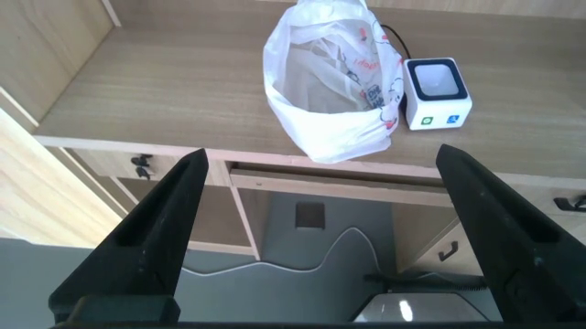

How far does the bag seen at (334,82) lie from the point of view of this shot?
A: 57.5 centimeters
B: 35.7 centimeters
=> A
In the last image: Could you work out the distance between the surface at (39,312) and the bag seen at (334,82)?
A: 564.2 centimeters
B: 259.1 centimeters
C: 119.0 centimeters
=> C
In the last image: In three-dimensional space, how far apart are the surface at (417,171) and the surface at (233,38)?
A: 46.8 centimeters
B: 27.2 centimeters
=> A
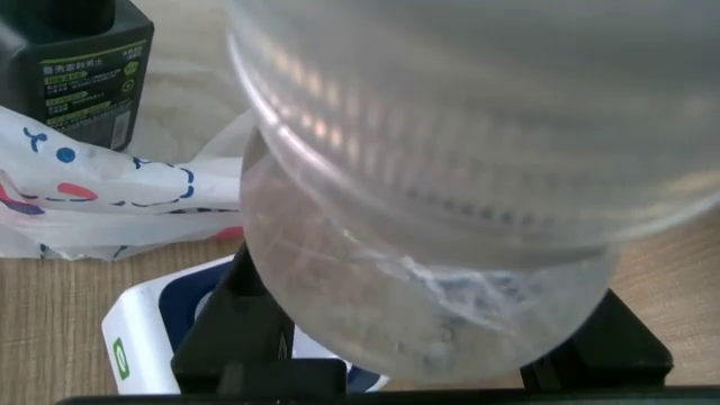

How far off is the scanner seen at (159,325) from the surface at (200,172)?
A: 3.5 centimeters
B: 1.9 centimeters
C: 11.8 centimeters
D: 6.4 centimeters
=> D
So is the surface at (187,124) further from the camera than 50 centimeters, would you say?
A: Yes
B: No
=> B
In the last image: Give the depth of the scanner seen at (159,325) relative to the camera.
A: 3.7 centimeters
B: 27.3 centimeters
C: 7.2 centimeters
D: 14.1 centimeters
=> D
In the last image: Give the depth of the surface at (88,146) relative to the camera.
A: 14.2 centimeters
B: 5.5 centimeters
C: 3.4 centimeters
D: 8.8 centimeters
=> A
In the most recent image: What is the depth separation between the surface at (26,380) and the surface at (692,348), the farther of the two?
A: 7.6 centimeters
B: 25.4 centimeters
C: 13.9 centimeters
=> C
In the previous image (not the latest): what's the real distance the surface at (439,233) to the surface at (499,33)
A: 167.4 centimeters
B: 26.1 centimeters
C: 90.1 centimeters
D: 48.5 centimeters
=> D
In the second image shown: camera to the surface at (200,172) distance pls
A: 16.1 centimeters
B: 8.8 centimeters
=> A
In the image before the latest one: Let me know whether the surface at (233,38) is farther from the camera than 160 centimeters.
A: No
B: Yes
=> A
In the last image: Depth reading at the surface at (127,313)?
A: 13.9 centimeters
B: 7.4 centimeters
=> A
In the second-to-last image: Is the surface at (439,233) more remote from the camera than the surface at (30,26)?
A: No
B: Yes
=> B
